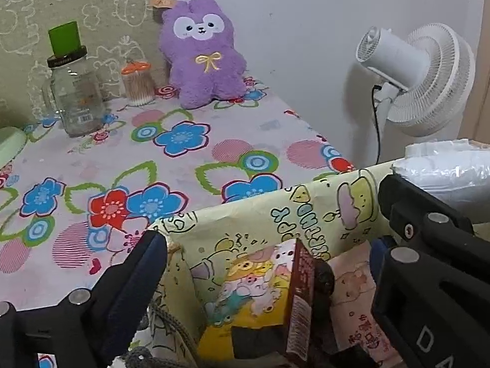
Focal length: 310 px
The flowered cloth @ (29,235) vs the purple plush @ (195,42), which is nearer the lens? The flowered cloth
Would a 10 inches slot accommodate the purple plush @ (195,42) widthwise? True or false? True
